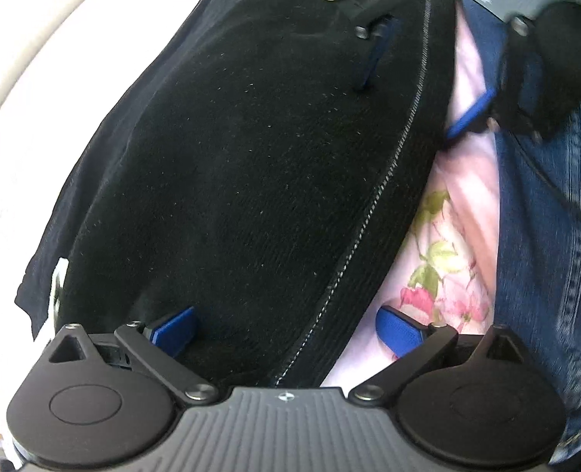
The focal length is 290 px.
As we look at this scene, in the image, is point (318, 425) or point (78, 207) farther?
point (78, 207)

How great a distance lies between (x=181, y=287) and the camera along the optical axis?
0.502 feet

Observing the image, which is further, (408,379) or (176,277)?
(176,277)

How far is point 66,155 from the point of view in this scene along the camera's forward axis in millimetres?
400

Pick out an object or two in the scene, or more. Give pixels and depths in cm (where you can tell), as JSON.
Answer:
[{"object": "pink floral sheet", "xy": [441, 261]}, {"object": "black pants", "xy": [246, 184], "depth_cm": 15.3}]

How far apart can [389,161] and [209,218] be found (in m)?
0.104

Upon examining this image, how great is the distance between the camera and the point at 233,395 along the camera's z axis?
0.059 meters

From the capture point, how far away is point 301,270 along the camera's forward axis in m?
0.137

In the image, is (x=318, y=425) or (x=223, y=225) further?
(x=223, y=225)

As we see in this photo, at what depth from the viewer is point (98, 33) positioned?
0.523 metres

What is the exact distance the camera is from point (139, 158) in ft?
0.565

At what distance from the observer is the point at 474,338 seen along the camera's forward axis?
0.082 m

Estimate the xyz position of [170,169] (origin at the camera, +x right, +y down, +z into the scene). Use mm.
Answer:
(-78, -44, 170)

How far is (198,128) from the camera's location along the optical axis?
17.4 cm

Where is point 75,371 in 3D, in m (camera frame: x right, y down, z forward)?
(-0.058, 0.037, 0.054)

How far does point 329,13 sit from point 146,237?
235 millimetres

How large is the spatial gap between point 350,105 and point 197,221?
11.4cm

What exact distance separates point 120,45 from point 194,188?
0.701 metres
